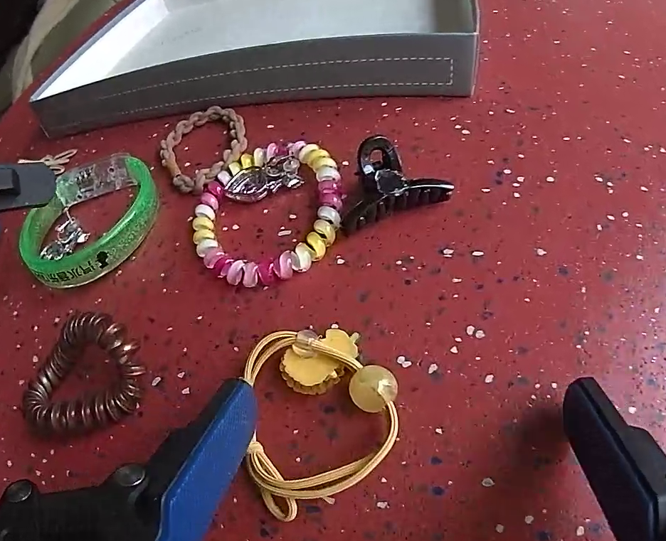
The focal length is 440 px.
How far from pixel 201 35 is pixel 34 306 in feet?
0.775

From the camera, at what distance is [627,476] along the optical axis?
6.4 cm

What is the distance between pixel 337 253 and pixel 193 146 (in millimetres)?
110

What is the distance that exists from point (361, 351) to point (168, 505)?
0.256ft

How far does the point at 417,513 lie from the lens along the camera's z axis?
4.06 inches

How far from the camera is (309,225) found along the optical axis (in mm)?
167

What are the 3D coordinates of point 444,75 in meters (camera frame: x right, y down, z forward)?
(0.051, -0.094, 0.191)

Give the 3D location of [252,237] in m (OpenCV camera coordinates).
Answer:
(-0.031, -0.013, 0.169)

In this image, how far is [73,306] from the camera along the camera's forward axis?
0.168 m

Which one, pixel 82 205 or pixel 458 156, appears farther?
pixel 82 205

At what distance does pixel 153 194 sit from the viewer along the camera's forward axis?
0.604 feet

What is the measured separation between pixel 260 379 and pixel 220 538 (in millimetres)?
52

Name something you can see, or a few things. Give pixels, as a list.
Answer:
- bead bracelet (271, 266)
- brown spiral tie (82, 373)
- yellow hair tie (374, 387)

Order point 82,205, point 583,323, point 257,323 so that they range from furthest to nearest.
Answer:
point 82,205 → point 257,323 → point 583,323

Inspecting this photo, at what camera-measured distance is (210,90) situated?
0.217 m

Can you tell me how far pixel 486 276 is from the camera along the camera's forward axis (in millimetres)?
141

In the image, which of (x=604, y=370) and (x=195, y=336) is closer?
(x=604, y=370)

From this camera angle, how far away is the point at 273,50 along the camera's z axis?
0.191 meters
